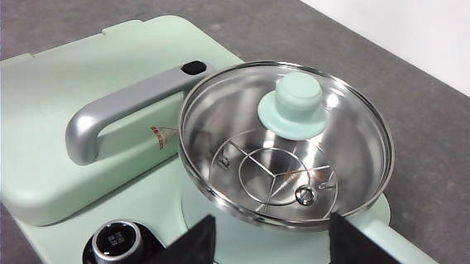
**Question:** The knob near (117, 241): lateral and vertical shift needed to align the TCP? A rough figure will do.
**Answer:** left 111 millimeters; down 94 millimeters

**Question:** How much lateral travel brings the tool tip in line with the lid near (267, 177)? A rough figure will do.
**Answer:** left 4 millimeters

**Question:** how much further forward from the gripper tips to the lid near (267, 177)
A rough figure will do.
**Answer:** 182 millimeters

